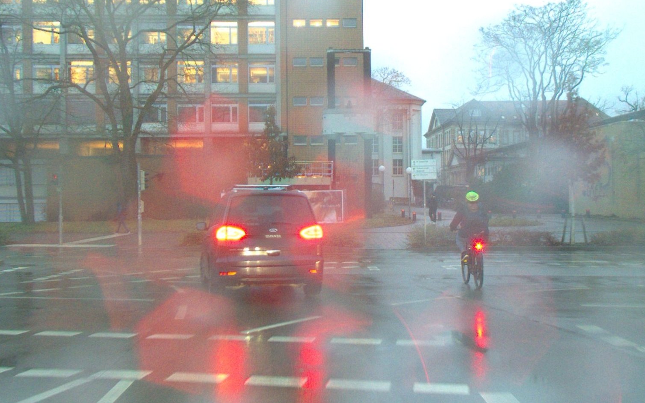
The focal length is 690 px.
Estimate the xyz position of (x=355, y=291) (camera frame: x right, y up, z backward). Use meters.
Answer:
(0.50, -1.29, -10.44)

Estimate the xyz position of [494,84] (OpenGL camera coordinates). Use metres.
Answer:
(14.41, 9.36, -57.42)

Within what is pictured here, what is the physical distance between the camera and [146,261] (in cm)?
1016

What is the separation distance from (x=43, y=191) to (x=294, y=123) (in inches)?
933

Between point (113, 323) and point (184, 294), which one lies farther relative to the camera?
point (184, 294)

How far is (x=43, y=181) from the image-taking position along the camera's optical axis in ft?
177

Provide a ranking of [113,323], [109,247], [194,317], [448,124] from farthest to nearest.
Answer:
[109,247] > [448,124] > [194,317] > [113,323]

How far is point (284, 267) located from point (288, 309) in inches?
24.1

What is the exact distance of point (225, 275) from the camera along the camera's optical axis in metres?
10.3

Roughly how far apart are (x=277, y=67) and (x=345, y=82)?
6749mm

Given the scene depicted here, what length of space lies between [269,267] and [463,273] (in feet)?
12.2

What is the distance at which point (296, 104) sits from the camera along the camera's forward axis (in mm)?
68906

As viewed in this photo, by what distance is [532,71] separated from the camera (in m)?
58.0

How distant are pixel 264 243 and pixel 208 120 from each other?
57757 mm

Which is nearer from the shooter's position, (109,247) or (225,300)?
(225,300)

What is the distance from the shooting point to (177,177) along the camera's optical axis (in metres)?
53.4

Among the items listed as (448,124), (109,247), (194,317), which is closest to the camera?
(194,317)

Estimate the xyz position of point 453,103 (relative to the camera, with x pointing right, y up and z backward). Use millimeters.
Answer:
(12502, 8896, -65734)

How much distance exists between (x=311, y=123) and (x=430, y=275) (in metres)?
55.4

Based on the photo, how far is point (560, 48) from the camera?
2251 inches

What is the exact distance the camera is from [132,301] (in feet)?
37.4

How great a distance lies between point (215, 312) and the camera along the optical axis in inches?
399

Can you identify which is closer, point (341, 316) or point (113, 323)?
point (113, 323)
